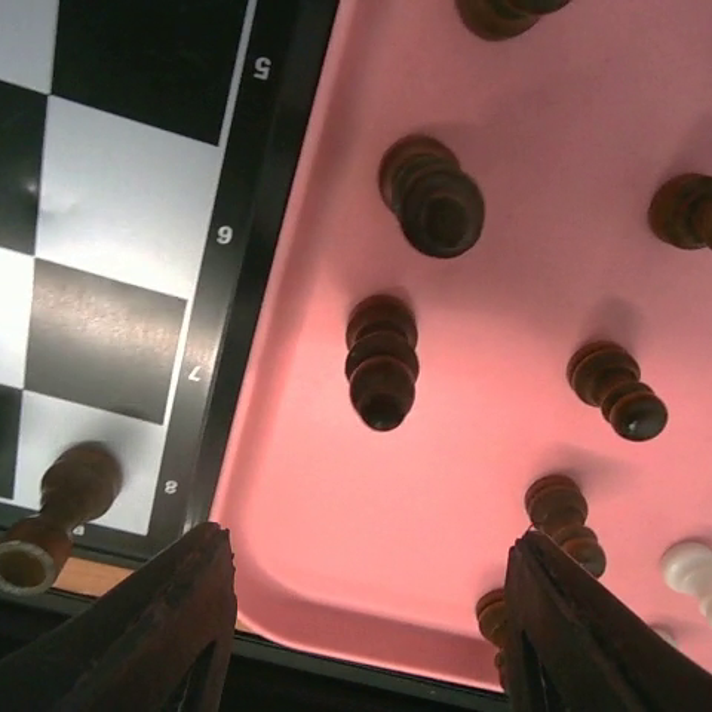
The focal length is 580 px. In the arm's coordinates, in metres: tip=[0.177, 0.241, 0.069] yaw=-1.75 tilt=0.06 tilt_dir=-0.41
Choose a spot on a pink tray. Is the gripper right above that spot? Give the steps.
Pink tray: at (373, 537)
Going straight down, the gripper lands at: (374, 405)
Gap right in the picture ≈ -0.001 m
Gap up in the picture ≈ -0.042 m
Picture right, in the arm's axes = (cos(yaw), sin(yaw)) = (cos(-1.75), sin(-1.75)) = (-0.178, -0.984)
Picture up, in the arm's axes = (-sin(yaw), cos(yaw)) = (0.984, -0.178)
Move = gap right * picture right + gap up * picture up = -0.001 * (-0.178, -0.984) + (-0.042) * (0.984, -0.178) = (-0.041, 0.008) m
New position = tip + move = (0.177, 0.241) + (-0.041, 0.008) = (0.136, 0.249) m
Distance to move = sqrt((-0.041)^2 + 0.008^2) = 0.042 m
Lined up (within 0.02 m)? 0.042 >= 0.02, so no
